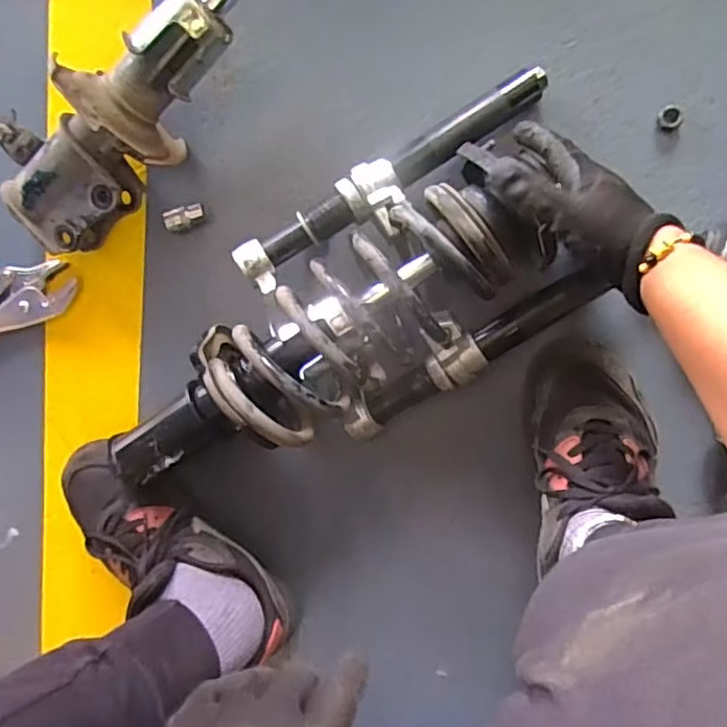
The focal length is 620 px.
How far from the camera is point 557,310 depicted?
0.55 metres

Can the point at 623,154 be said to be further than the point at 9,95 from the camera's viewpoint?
No

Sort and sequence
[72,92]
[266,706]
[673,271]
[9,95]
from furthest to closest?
[9,95], [72,92], [673,271], [266,706]

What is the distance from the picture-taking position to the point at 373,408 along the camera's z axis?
587 mm

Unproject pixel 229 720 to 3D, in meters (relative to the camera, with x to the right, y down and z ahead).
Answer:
(-0.066, 0.176, 0.307)

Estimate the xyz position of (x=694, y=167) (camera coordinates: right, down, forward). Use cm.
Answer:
(29.8, -17.7, 56.3)

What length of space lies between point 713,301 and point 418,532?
36.1 centimetres

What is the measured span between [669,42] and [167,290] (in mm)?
527

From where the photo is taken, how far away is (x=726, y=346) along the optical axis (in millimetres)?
360

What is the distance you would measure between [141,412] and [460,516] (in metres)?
0.35

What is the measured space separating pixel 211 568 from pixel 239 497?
0.338ft

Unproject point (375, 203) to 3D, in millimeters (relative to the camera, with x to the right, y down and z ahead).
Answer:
(10, -137, 532)

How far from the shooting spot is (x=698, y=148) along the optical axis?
560 millimetres

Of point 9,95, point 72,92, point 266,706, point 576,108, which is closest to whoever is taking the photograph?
point 266,706

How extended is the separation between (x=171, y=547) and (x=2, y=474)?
258 mm

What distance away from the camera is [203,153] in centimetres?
61.9

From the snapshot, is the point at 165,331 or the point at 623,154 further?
the point at 165,331

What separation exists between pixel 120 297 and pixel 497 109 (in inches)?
16.04

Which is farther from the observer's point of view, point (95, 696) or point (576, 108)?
point (576, 108)

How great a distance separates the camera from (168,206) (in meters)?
0.62

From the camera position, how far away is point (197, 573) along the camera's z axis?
0.55m

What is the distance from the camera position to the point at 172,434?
555 mm

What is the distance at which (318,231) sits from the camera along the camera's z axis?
0.54m
